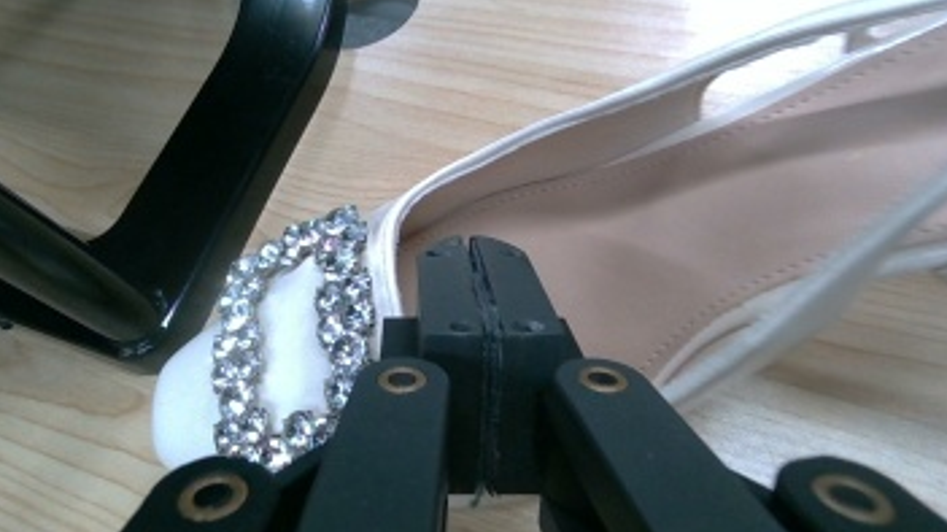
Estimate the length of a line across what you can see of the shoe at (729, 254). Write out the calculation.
Physical size ≈ 7.1 cm
Opposite edges: (657, 77), (772, 360)
Apparent size = √((772 - 657)² + (360 - 77)²) = 305 px
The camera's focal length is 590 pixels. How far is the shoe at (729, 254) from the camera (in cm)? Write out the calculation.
Depth = focal length · physical size / apparent size = 590 · 7.1 / 305 = 13.7 cm
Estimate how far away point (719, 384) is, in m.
0.123
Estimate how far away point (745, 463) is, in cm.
12.8
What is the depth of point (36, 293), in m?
0.134
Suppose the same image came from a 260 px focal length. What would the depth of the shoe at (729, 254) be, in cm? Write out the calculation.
Depth = focal length · physical size / apparent size = 260 · 7.1 / 305 = 6.1 cm
